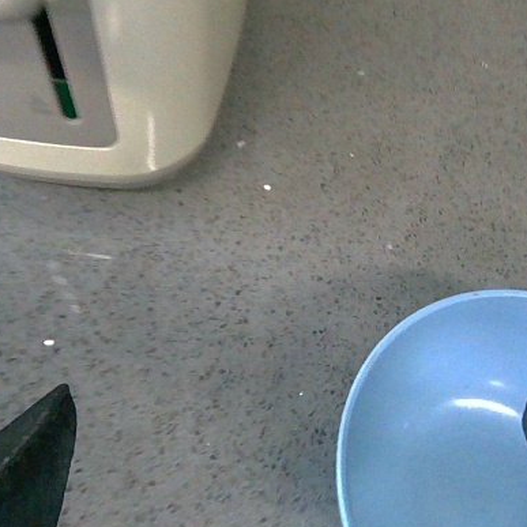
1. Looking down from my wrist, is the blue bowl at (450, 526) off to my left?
Nope.
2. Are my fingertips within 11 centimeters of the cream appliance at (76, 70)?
Nope.
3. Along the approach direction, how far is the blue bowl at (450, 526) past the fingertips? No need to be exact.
0.05 meters.
